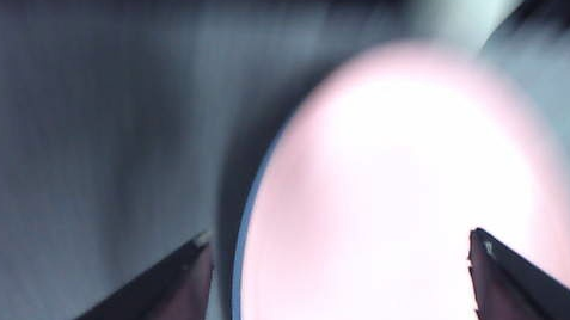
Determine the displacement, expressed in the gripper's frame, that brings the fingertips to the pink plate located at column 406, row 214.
right by 1.2 in / down by 2.7 in / forward by 5.2 in
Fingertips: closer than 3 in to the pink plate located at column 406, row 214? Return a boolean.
false
